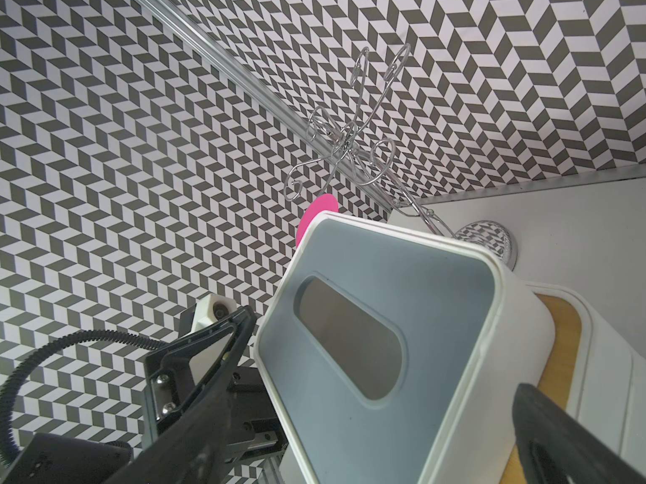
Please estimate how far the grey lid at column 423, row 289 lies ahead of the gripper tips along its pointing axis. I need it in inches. about 1.7in
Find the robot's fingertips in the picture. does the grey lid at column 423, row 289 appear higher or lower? higher
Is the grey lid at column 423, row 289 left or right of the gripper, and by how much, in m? right: 0.030m
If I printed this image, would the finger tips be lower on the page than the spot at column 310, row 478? no
